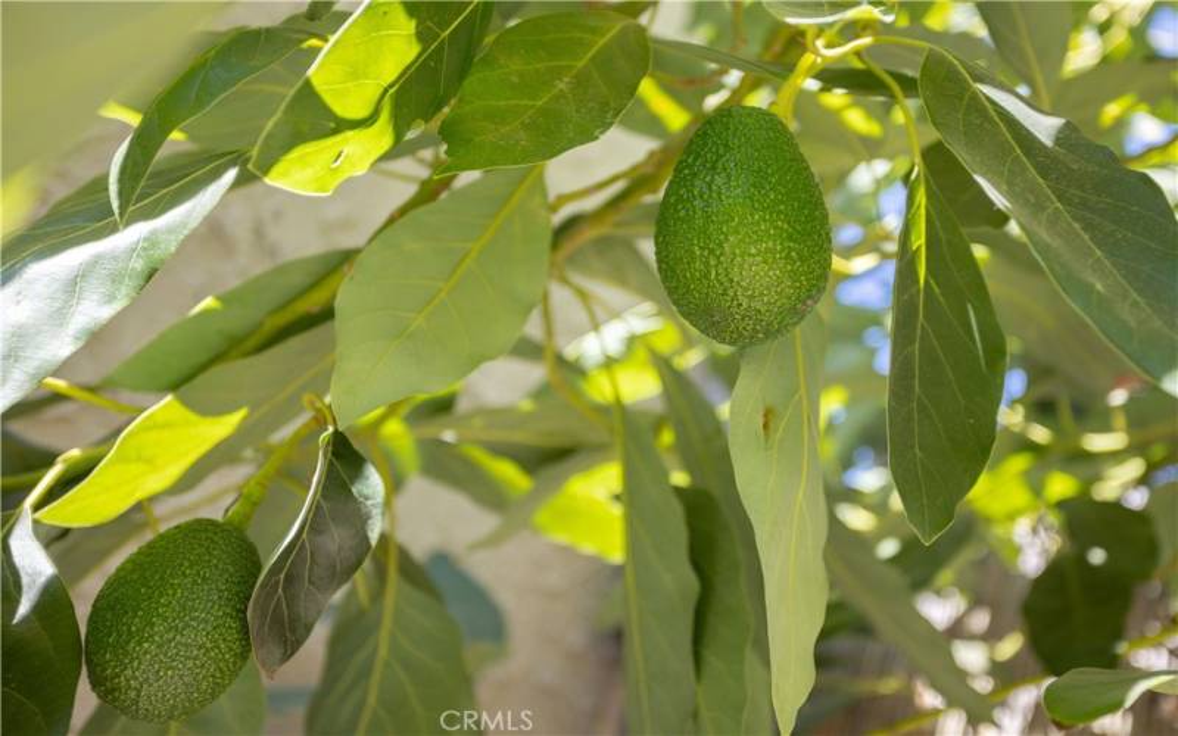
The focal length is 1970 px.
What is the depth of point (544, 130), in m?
0.796
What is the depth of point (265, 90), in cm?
86.9
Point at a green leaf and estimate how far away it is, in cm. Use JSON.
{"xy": [938, 364], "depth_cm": 84.7}
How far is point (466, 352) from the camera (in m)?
0.884
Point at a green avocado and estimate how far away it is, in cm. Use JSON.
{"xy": [742, 228], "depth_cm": 78.7}
